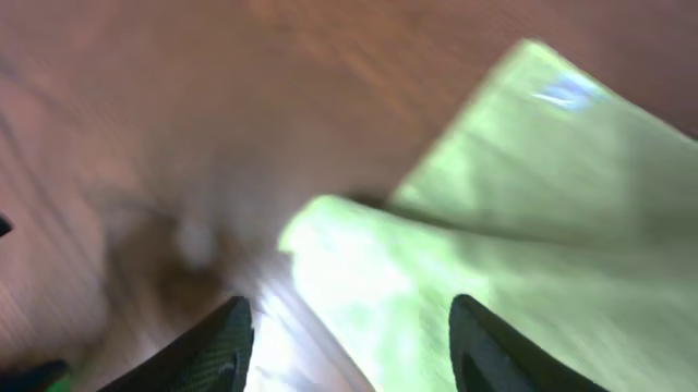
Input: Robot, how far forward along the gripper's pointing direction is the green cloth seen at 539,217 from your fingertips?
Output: 0.146 m
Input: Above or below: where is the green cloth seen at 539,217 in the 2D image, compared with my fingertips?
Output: above
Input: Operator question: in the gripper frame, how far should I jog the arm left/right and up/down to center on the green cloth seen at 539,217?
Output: 0.134 m to the right, 0.045 m down
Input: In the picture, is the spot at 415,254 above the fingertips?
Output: yes
